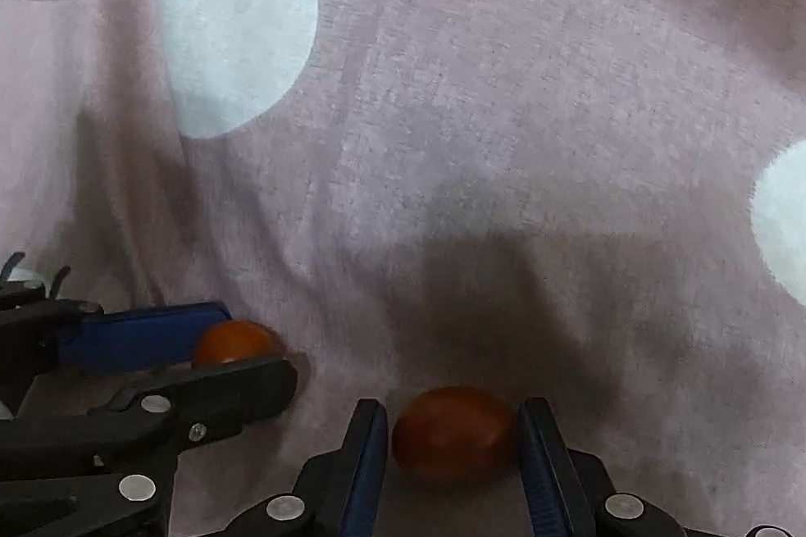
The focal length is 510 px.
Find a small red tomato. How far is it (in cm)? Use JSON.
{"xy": [458, 432], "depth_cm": 10.9}
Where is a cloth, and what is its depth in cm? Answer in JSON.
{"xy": [658, 77], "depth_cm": 12.1}
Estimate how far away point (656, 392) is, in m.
0.104
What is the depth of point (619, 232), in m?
0.111
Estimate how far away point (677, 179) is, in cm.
11.6
